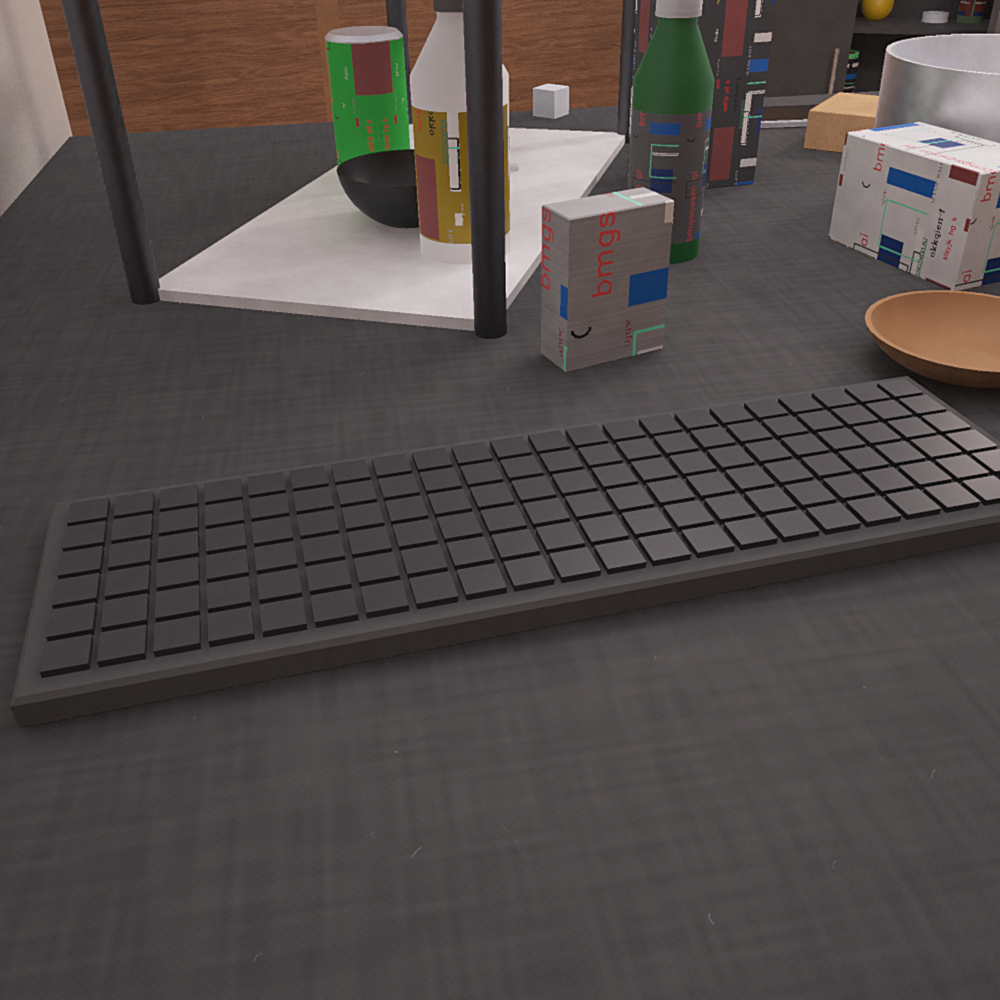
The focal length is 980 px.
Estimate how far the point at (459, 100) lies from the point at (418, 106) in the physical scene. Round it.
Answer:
approximately 3cm
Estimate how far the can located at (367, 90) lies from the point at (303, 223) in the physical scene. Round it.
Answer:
approximately 14cm
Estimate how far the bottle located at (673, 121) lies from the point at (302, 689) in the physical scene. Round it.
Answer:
approximately 48cm
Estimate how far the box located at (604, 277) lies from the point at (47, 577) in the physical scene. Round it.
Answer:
approximately 32cm
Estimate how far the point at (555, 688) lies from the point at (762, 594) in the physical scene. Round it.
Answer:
approximately 10cm
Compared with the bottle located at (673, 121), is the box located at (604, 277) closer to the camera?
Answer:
yep
